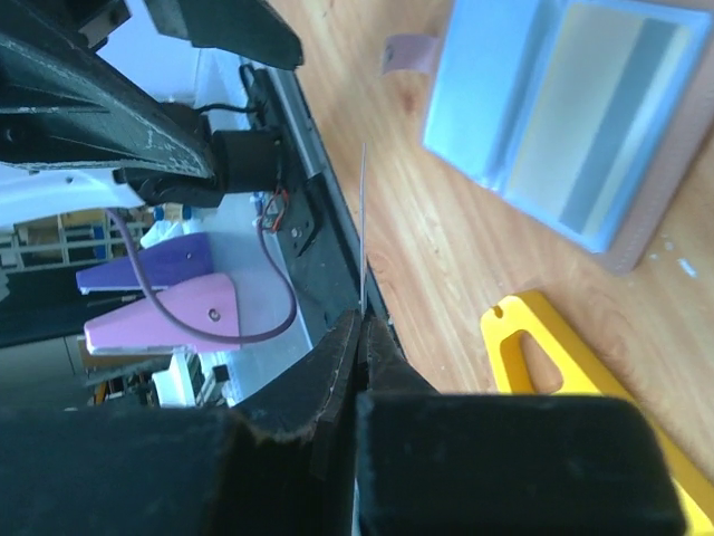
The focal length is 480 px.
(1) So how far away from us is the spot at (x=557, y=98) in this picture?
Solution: about 20.6 cm
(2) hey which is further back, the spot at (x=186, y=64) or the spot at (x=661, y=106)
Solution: the spot at (x=186, y=64)
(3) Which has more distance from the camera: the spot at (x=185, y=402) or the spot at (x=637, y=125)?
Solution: the spot at (x=185, y=402)
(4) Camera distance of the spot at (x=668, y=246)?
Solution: about 18.2 cm
